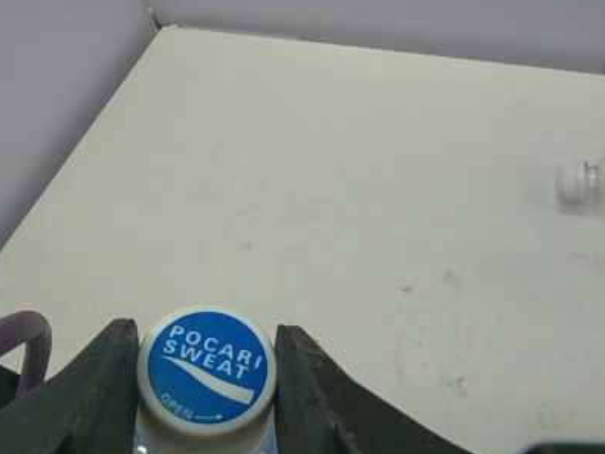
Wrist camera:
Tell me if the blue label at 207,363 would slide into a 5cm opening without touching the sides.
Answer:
Yes
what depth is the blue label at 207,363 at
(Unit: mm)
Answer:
132mm
